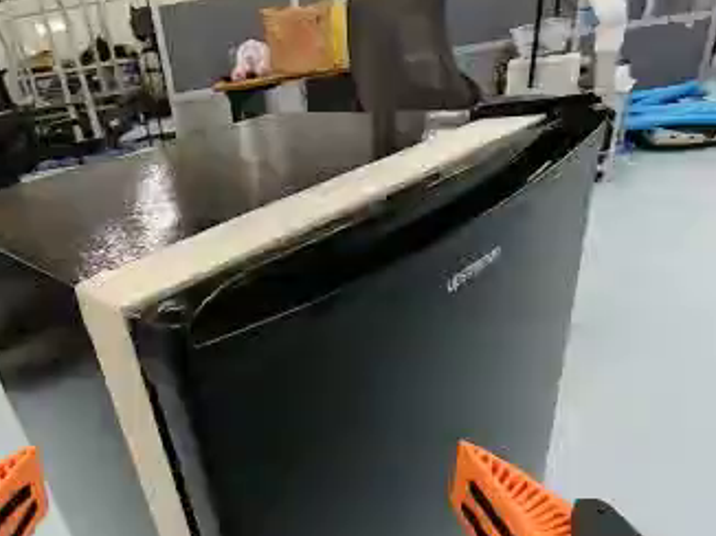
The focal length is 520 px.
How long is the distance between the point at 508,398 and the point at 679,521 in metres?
0.829

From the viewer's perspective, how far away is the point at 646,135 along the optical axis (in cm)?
361.0

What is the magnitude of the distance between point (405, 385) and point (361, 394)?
0.047 metres

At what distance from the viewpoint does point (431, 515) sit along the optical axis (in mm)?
423

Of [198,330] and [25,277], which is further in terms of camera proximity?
[25,277]

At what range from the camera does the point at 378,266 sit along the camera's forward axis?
0.960ft

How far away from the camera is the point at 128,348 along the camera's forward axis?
0.225 metres

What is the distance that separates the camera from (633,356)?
159.1cm

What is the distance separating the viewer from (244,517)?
0.804 feet

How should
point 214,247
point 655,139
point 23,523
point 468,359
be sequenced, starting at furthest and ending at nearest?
point 655,139 > point 468,359 > point 214,247 > point 23,523

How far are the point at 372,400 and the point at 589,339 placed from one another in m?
1.525

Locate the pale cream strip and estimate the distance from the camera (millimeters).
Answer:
(295,209), 320 millimeters

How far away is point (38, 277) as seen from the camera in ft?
0.872

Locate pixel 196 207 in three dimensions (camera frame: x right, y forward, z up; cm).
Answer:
(-10.8, 34.6, 4.1)

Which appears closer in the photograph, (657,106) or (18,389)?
(18,389)

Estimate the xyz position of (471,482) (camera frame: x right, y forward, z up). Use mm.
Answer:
(36, 169, -68)

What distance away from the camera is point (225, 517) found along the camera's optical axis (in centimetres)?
23.6

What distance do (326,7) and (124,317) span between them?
3.035 m
